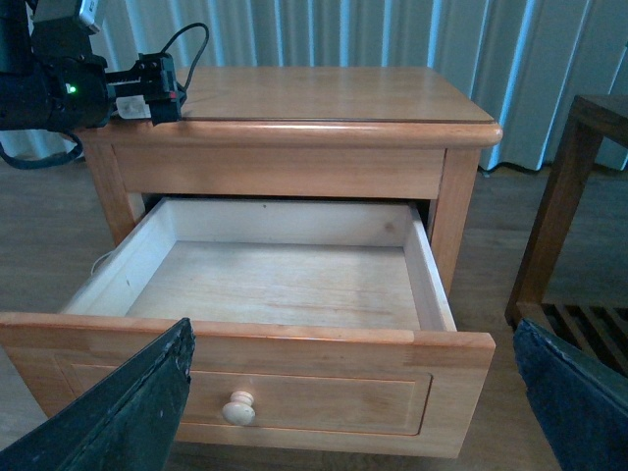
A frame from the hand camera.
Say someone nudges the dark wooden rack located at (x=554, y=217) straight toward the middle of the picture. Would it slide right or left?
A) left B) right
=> A)
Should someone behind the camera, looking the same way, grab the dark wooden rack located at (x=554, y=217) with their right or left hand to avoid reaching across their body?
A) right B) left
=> A)
